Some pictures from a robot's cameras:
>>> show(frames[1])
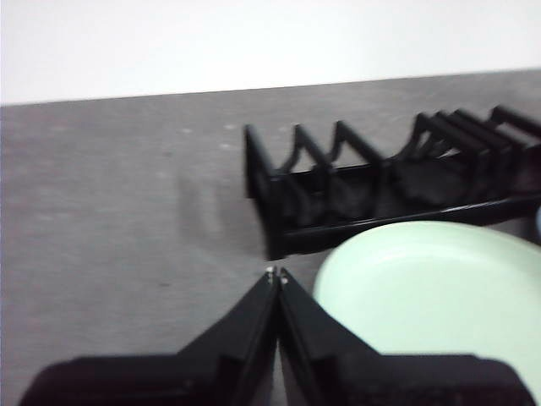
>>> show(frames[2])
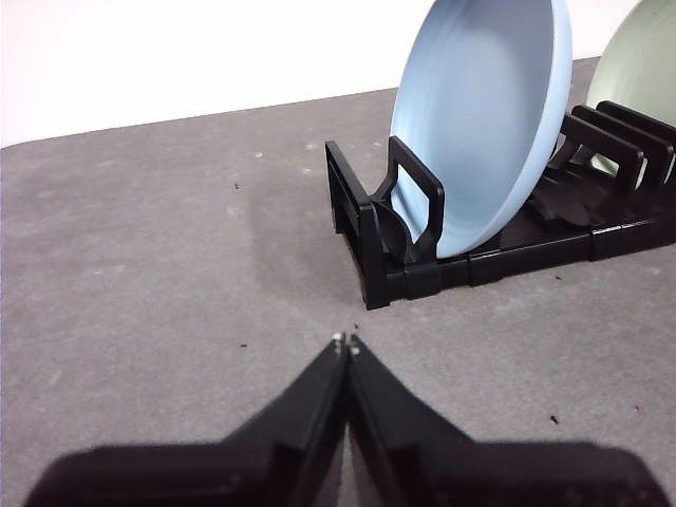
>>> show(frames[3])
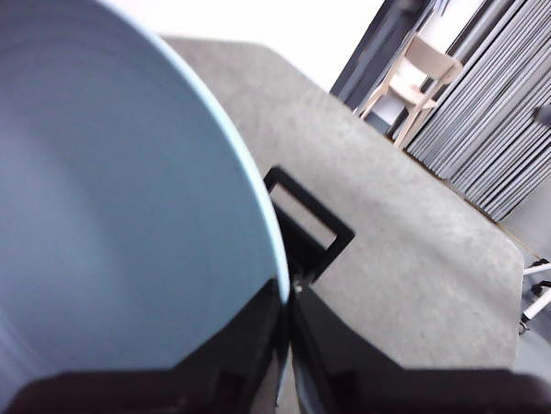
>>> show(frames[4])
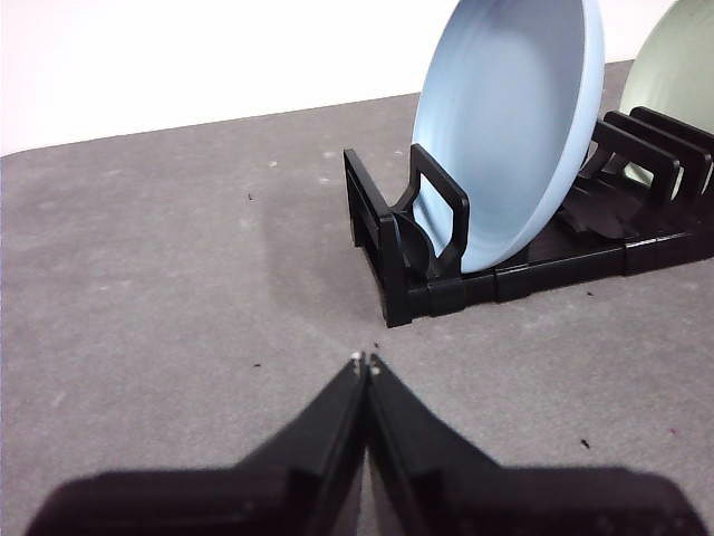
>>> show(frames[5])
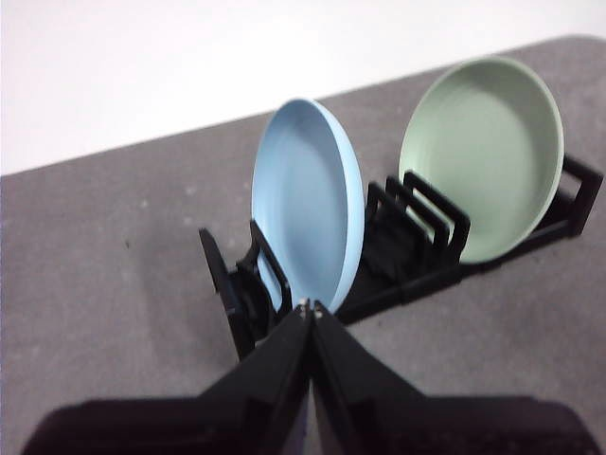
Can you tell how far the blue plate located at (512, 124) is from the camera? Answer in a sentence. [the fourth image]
The camera sees the blue plate located at (512, 124) at a depth of 33.1 centimeters.

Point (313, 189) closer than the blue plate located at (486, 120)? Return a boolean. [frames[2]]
false

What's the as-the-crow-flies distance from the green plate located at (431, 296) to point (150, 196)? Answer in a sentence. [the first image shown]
From the green plate located at (431, 296) to point (150, 196) it is 28.8 centimeters.

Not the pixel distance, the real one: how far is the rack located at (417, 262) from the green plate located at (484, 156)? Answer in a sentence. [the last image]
The rack located at (417, 262) and the green plate located at (484, 156) sit about 13.5 centimeters from each other.

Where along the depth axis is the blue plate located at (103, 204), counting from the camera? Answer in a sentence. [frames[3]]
The depth of the blue plate located at (103, 204) is 16.2 centimeters.

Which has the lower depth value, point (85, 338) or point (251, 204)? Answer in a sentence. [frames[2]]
From the camera's viewpoint, the closer of point (85, 338) and point (251, 204) is point (85, 338).

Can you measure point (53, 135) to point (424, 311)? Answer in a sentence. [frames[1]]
A string stretched from point (53, 135) to point (424, 311) would measure 52.7 centimeters.

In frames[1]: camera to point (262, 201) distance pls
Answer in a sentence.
Seen from the camera, point (262, 201) lies at a depth of 35.0 centimeters.

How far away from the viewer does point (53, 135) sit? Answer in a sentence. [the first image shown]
The distance from the camera to point (53, 135) is 54.4 centimeters.

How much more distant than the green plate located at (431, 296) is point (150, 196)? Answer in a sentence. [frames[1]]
The distance from the camera to point (150, 196) exceeds that to the green plate located at (431, 296) by 11.9 centimeters.

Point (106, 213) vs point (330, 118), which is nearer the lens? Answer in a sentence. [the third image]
When point (106, 213) and point (330, 118) are compared by distance to the camera, the closer is point (106, 213).

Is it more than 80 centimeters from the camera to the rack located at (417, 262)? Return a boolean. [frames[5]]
false

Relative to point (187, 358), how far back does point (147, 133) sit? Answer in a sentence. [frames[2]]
Relative to point (187, 358), point (147, 133) is further back by 36.9 centimeters.

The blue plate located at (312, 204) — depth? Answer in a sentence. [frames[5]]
The estimated depth of the blue plate located at (312, 204) from the camera is 40.1 centimeters.

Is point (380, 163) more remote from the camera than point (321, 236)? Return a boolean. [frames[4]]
true

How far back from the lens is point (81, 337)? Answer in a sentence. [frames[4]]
From the lens, point (81, 337) is about 33.9 centimeters away.

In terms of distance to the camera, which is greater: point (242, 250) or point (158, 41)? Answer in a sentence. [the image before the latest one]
Comparing how far point (242, 250) and point (158, 41) are from the camera, the farther is point (158, 41).

